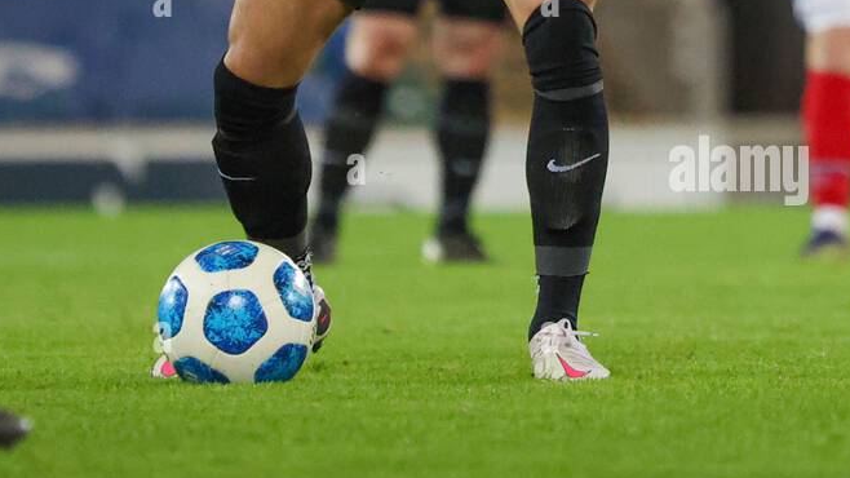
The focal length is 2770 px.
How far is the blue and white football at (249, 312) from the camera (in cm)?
541.8
